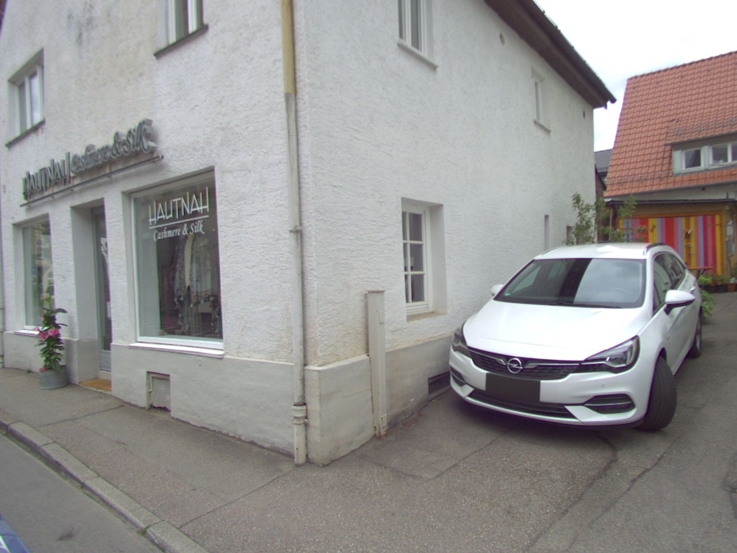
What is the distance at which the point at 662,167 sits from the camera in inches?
712

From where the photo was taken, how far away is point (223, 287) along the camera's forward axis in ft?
13.9

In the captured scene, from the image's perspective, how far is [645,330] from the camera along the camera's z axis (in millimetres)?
3764

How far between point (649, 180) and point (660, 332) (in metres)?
16.8

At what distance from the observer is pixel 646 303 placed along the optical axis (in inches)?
164

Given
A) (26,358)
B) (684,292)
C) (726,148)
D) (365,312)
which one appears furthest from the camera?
(726,148)

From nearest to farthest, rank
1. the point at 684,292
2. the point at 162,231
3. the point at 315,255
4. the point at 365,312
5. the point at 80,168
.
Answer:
the point at 315,255 < the point at 365,312 < the point at 684,292 < the point at 162,231 < the point at 80,168

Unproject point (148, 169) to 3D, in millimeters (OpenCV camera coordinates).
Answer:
(-2253, -1063, 4886)

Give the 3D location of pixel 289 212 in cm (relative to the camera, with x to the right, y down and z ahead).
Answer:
(-63, -49, 376)

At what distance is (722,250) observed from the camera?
39.5 feet

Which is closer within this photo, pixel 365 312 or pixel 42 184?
pixel 365 312

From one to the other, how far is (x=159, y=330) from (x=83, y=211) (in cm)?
208

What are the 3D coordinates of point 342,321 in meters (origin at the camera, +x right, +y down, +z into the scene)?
(-0.21, 0.35, 3.81)

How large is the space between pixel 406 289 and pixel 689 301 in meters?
2.94

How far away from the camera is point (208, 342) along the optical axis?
769 centimetres

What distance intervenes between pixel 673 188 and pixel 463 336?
16.4m

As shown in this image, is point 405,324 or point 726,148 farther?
point 726,148

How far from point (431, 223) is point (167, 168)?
2.77 m

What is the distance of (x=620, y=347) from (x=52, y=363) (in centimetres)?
670

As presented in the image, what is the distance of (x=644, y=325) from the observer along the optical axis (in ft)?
12.6

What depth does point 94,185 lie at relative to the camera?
18.6 ft

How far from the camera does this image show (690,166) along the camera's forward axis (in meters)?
18.9

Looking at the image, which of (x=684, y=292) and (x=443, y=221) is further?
(x=443, y=221)
